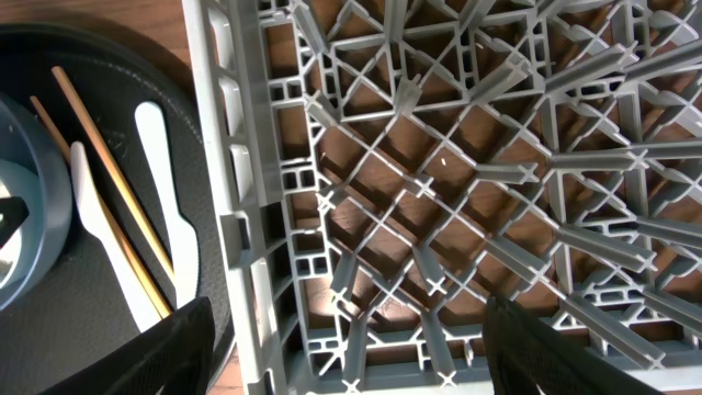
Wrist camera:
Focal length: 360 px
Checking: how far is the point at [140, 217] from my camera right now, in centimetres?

Approximately 29.3 cm

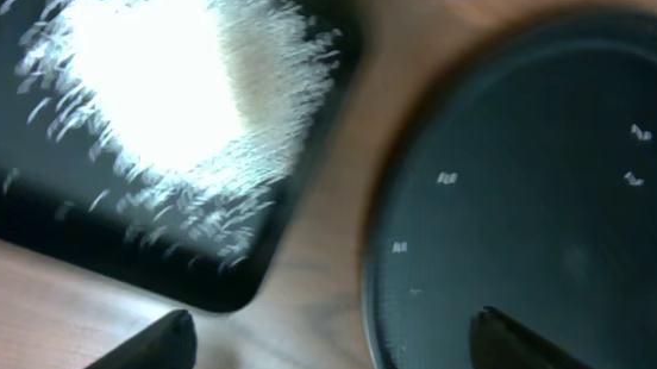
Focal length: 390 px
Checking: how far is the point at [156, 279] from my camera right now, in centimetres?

Approximately 21.4 cm

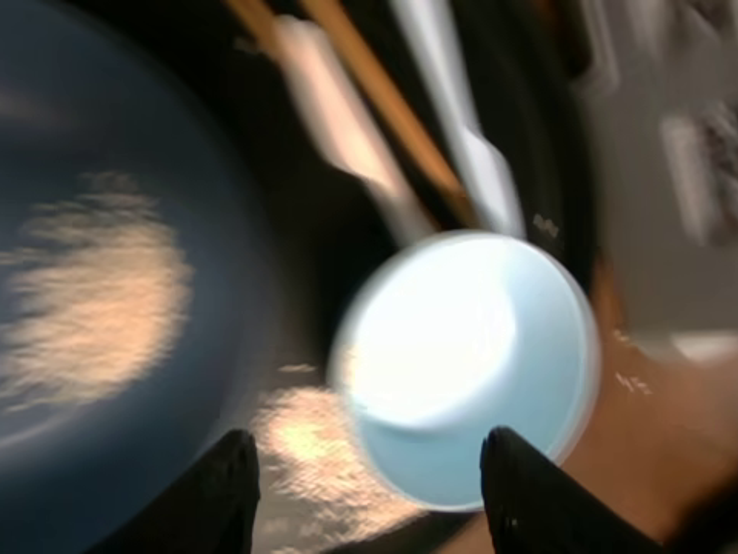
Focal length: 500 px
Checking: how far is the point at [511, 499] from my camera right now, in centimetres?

Approximately 7.8 cm

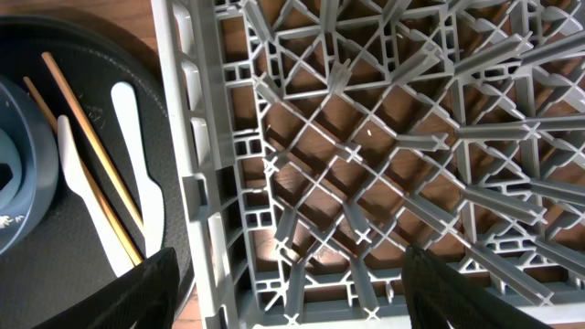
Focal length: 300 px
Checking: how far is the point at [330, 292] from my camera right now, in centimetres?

Approximately 28.8 cm

